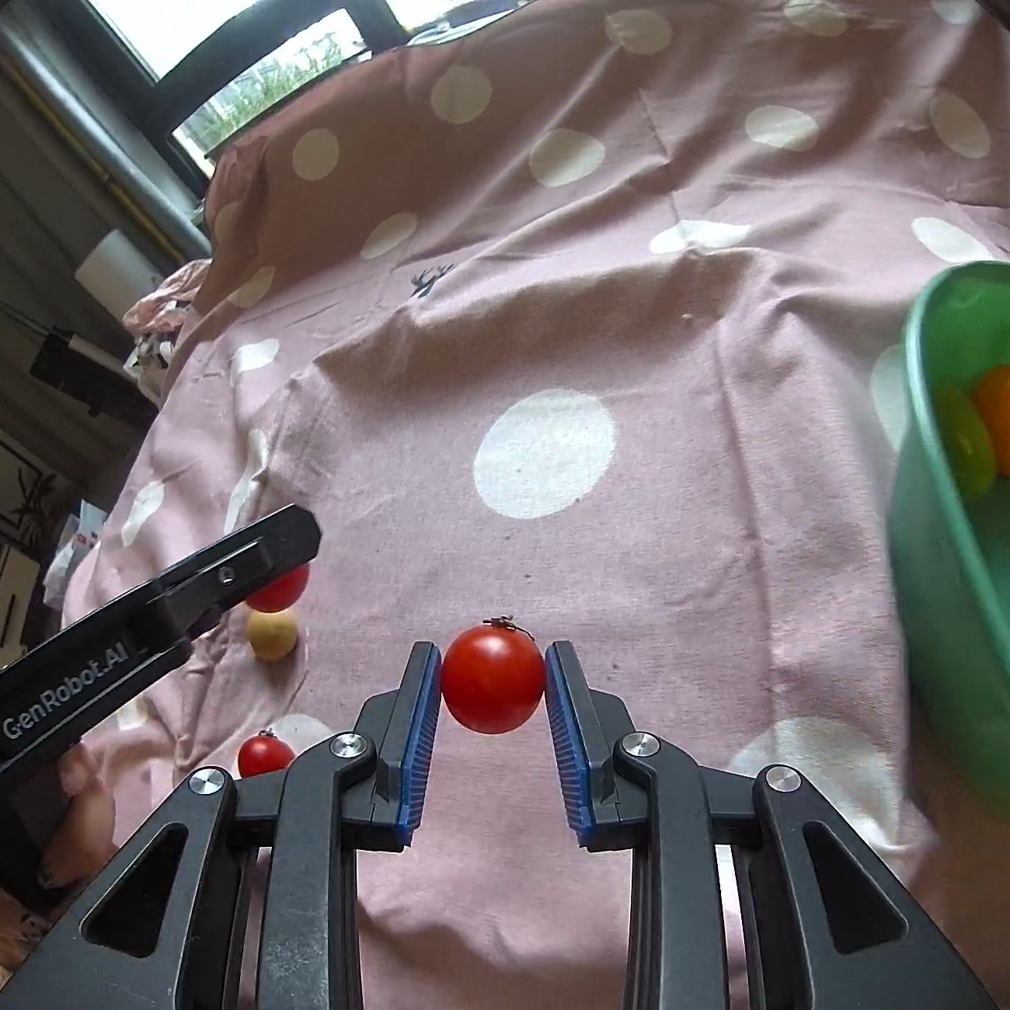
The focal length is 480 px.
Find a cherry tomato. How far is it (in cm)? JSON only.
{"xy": [493, 674], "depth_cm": 11.0}
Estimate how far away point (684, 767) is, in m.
0.07
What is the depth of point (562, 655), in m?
0.11
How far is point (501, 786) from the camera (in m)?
0.15
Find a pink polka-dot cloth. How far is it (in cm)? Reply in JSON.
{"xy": [554, 299], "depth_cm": 22.7}
